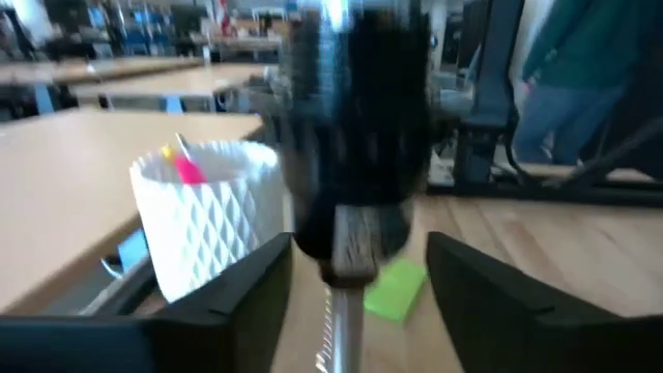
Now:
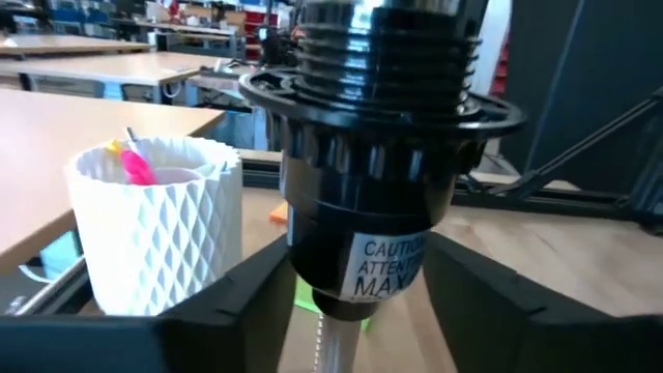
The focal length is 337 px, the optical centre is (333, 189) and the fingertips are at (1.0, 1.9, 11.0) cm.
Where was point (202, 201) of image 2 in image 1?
[245, 198]
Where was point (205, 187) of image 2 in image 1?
[247, 184]
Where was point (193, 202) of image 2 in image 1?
[235, 199]
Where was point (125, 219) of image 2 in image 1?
[180, 217]
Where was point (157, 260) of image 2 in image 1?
[208, 254]
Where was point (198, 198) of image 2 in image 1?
[241, 195]
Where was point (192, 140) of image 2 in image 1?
[236, 143]
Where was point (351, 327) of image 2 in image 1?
[357, 303]
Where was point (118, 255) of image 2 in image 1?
[176, 250]
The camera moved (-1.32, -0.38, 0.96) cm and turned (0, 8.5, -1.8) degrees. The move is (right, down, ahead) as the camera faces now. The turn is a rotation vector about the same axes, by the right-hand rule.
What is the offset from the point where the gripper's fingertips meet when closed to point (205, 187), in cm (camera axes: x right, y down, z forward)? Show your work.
Match in image 1: (247, 184)
Lens distortion: small
Corrected for the turn = (247, 184) rotated by (0, -8.5, 1.8) degrees = (191, 180)
Parallax in x = 191 - 205 = -14 px
Pixels from centre = 191 - 333 = -142 px
Depth = (focal length * move right - pixels from centre * move ahead) / parallax = (337 * (-1.32) - (-142) * 0.96) / (-14) = (-444.84 - (-136.32)) / (-14) = -308.52 / (-14) = 22.0 cm
Right of the camera = (x - centre x) * depth / focal length = (205 - 333) * 22.0 / 337 = -8.4 cm
Down from the camera = (y - centre y) * depth / focal length = (187 - 189) * 22.0 / 337 = -0.1 cm
From the fingertips = (right, down, depth) - fingertips = (-8.4, -0.1, 22.0) - (1.0, 1.9, 11.0) = (-9.4, -2.0, 11.0) cm
Would the fingertips close on that exact spot? no
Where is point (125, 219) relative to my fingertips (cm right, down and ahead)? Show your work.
Match in image 1: (180, 217)
Lens distortion: small
Corrected for the turn = (180, 217) rotated by (0, -8.5, 1.8) degrees = (114, 213)
Parallax in x = 114 - 125 = -11 px
Pixels from centre = 114 - 333 = -219 px
Depth = (focal length * move right - pixels from centre * move ahead) / parallax = (337 * (-1.32) - (-219) * 0.96) / (-11) = (-444.84 - (-210.24)) / (-11) = -234.6 / (-11) = 21.3 cm
Right of the camera: about -13.3 cm
Down from the camera: about 1.9 cm
From the fingertips = (right, down, depth) - fingertips = (-13.3, 1.9, 21.3) - (1.0, 1.9, 11.0) = (-14.3, 0.0, 10.3) cm
Would the fingertips close on that exact spot? no
